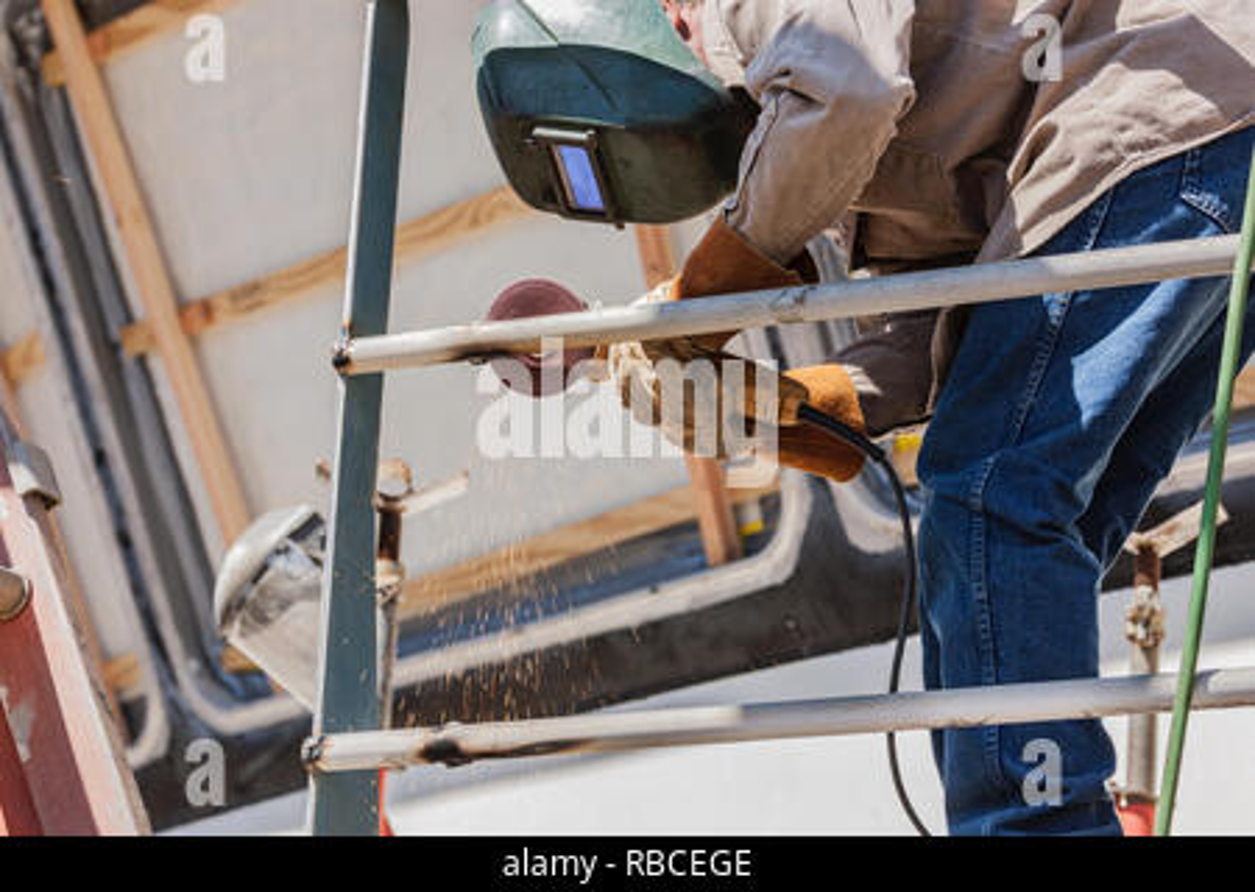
Quick one: depth of the grinder disc in feet? Digits only.
8.9
What distance is the power cord from the camera at in feet? Digits only.
8.7
So how far away from us is the surface at 71,684 in this picture in feet? Digits only.
8.4
How far away does the surface at 985,452 sit from the point where this was shot in feet? Digits only.
8.3
What's the range from the camera to the surface at 1080,68 in feet? Digits only.
8.5
Estimate the distance from the camera to the surface at 751,241. [feet] Digits only.
8.4
Estimate the real-world distance between the power cord @ 910,578 and the grinder disc @ 539,363. [feet] Digits only.
1.4
